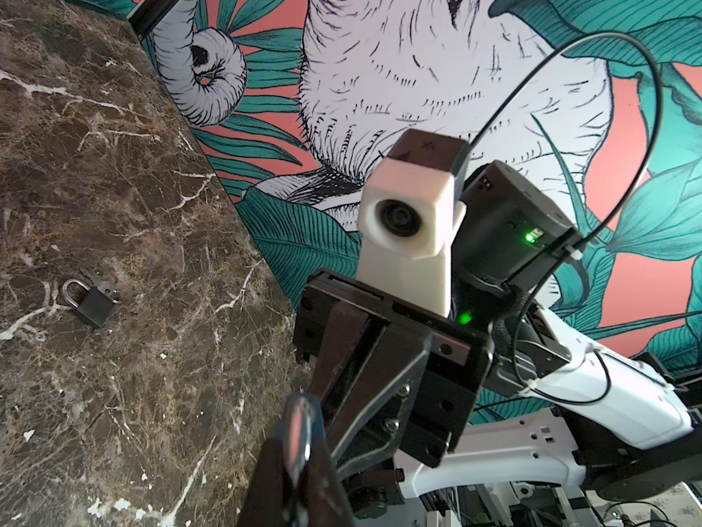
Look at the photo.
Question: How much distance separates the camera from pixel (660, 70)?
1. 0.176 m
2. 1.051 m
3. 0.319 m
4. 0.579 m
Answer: 4.

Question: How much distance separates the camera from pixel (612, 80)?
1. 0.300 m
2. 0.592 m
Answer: 2.

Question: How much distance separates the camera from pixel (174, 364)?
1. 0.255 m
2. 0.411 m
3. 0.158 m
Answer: 2.

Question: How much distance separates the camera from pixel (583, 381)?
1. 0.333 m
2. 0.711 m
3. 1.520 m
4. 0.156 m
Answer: 1.

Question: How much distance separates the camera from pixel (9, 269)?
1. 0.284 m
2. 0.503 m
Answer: 1.

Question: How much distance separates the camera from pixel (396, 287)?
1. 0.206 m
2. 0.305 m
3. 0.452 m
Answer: 1.

